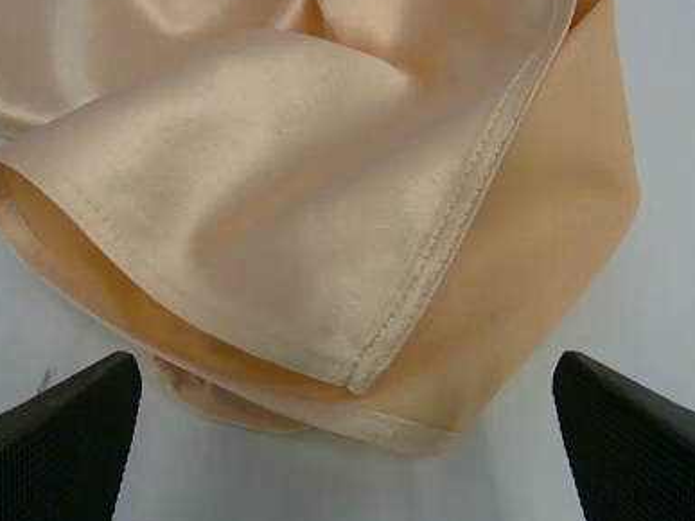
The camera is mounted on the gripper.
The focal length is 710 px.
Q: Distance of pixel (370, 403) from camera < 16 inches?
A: yes
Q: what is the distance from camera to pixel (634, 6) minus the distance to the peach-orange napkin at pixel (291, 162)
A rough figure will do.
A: roughly 3 inches
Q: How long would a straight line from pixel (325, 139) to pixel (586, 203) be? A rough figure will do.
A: roughly 3 inches
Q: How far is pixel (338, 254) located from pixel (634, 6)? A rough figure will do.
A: roughly 8 inches
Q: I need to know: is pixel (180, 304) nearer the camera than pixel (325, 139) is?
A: yes
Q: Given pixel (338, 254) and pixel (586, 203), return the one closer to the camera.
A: pixel (338, 254)
